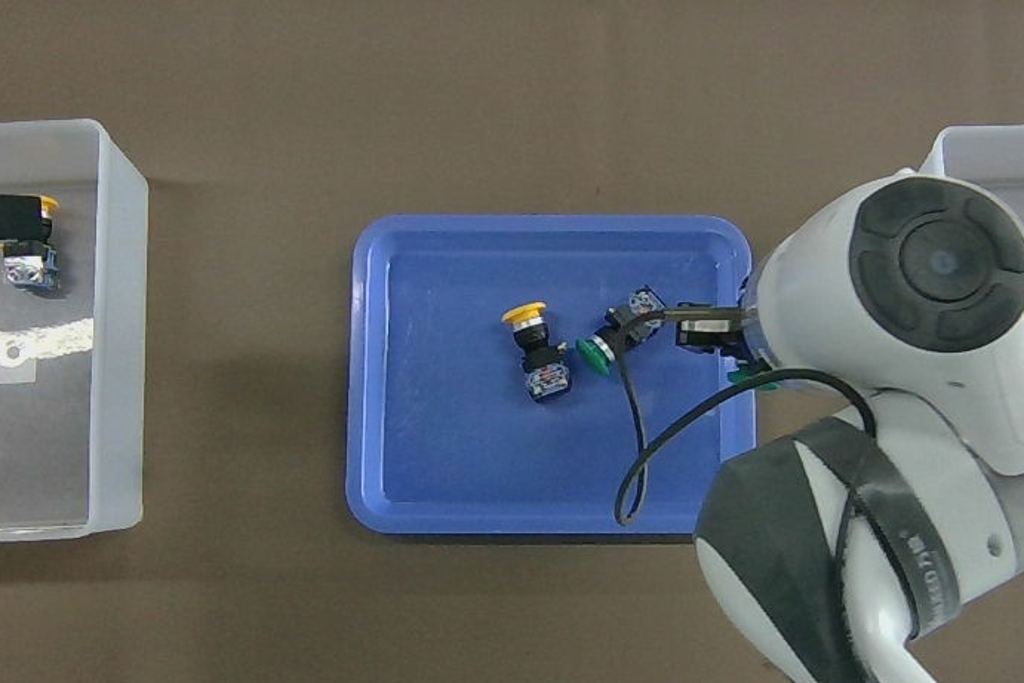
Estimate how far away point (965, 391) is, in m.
0.395
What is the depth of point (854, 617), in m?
0.398
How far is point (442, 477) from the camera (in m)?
0.863
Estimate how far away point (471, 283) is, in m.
0.891
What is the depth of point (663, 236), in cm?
88.5
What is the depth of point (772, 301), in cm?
49.0
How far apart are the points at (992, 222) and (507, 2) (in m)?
0.654
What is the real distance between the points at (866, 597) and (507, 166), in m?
0.601
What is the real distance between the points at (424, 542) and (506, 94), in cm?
40.7
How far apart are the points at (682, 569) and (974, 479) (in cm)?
47.1
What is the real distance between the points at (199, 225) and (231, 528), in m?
0.266
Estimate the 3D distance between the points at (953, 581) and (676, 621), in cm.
46.1
